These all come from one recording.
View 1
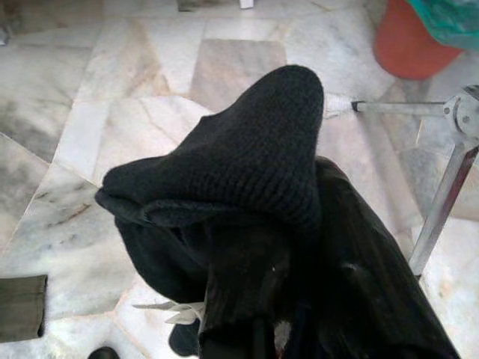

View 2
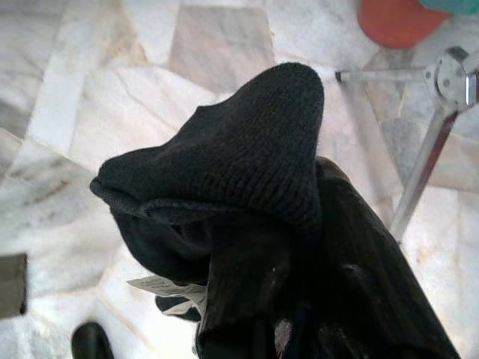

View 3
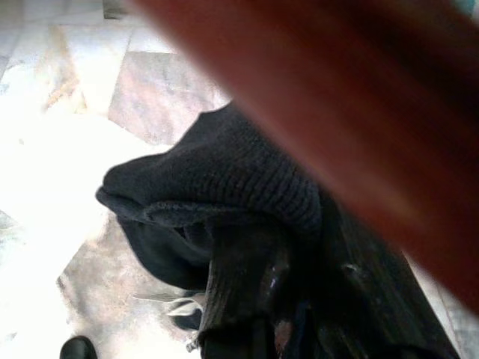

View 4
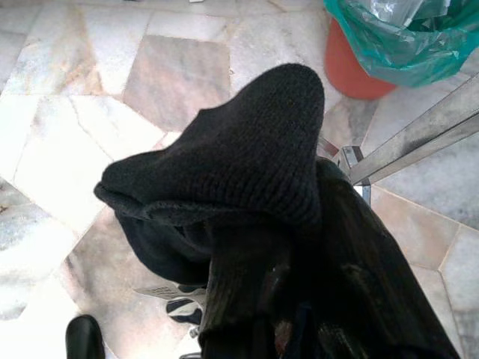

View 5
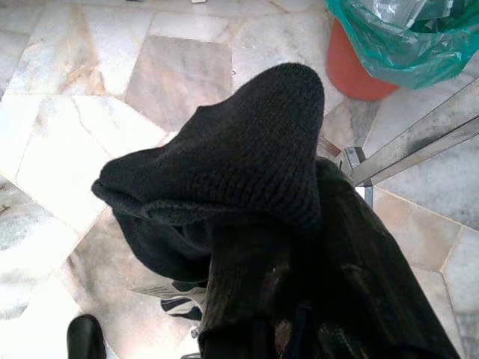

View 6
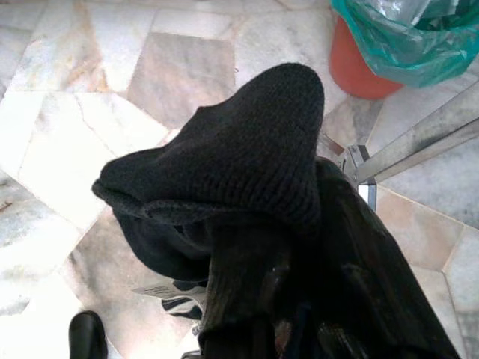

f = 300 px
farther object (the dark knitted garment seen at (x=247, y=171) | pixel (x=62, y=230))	pixel (x=62, y=230)
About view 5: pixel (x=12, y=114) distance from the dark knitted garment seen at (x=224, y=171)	94 cm
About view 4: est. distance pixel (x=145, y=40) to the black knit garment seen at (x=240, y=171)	87 cm
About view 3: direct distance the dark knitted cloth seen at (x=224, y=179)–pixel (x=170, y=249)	7 cm
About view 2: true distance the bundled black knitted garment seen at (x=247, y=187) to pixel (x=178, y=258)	6 cm
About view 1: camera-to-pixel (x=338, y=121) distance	78 cm
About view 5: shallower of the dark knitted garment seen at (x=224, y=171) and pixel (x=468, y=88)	the dark knitted garment seen at (x=224, y=171)
